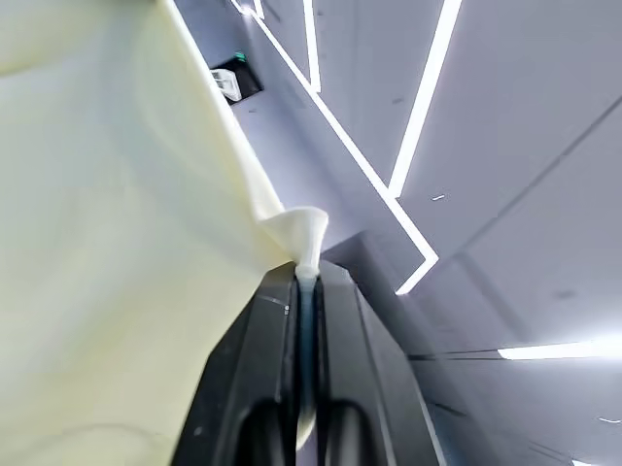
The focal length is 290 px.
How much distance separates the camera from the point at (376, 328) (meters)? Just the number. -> 0.065
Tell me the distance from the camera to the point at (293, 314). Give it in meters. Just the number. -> 0.070
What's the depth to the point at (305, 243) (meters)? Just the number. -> 0.089
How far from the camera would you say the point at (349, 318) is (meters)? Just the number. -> 0.066
